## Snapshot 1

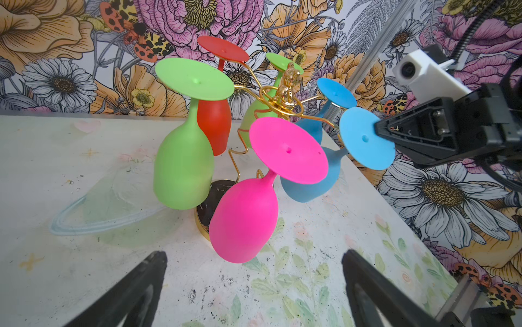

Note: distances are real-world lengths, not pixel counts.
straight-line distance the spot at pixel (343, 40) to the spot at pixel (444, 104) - 61.6 centimetres
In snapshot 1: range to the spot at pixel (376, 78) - 79.0 centimetres
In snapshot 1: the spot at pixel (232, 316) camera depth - 31.8 centimetres
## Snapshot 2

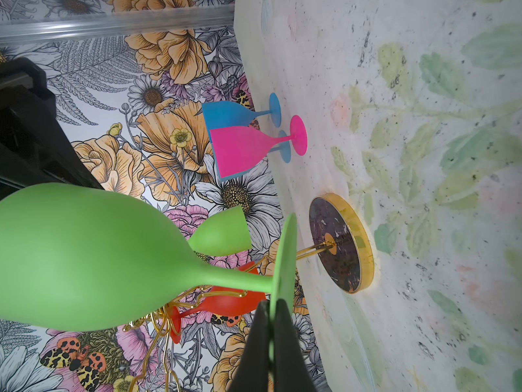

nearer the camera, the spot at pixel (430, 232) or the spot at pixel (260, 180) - the spot at pixel (430, 232)
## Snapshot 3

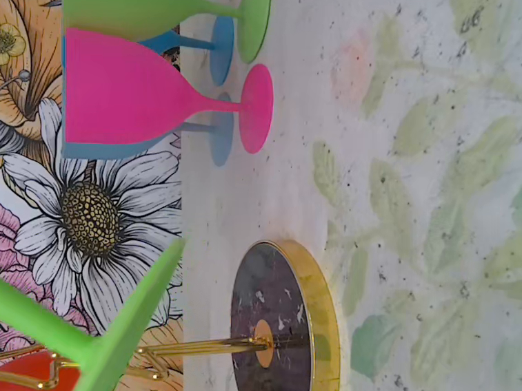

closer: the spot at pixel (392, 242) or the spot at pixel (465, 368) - the spot at pixel (465, 368)
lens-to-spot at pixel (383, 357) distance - 26.4 centimetres
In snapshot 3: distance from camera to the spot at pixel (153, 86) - 37.9 centimetres
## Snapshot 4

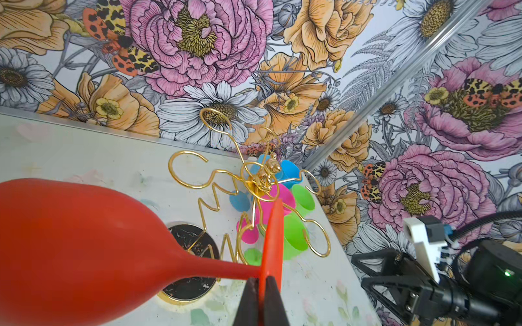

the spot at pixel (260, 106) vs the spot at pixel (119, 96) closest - the spot at pixel (119, 96)
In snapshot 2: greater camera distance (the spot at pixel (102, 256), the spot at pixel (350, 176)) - the spot at pixel (350, 176)
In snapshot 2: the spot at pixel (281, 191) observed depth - 64.9 centimetres
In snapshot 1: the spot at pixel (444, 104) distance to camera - 21.0 centimetres
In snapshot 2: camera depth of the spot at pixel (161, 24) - 70.0 centimetres
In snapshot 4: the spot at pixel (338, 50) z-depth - 67.2 centimetres
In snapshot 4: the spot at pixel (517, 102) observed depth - 60.8 centimetres
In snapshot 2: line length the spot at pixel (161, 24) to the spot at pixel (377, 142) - 78.3 centimetres
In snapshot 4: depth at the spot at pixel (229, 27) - 51.9 centimetres
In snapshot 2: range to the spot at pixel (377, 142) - 23.9 centimetres
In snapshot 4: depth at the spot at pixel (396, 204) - 80.4 centimetres
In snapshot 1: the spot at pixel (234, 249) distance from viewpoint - 22.5 centimetres
